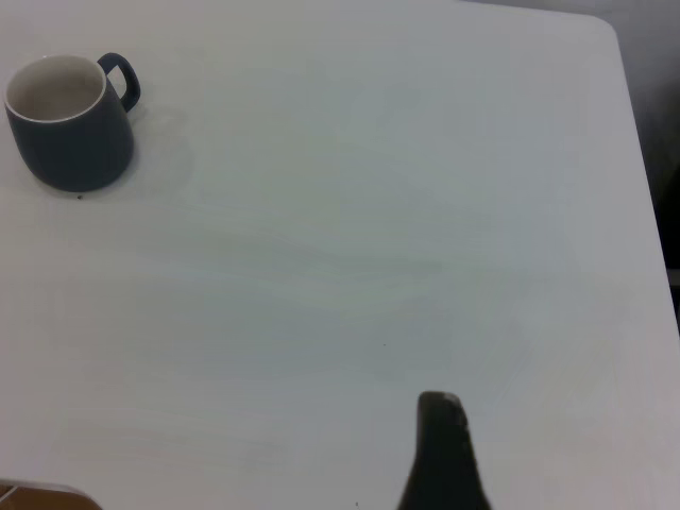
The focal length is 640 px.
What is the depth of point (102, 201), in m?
0.582
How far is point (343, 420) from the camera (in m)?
0.487
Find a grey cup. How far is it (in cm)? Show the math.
Pixel: (68, 134)
Opposite edges: (70, 56), (76, 193)
Size in pixels = √((76 - 70)² + (193 - 56)²) = 137 px
True size ≈ 11.6 cm
Distance from the camera = focal length · true size / size in pixels = 640 · 11.6 / 137 = 54.2 cm
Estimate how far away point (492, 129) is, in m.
0.644
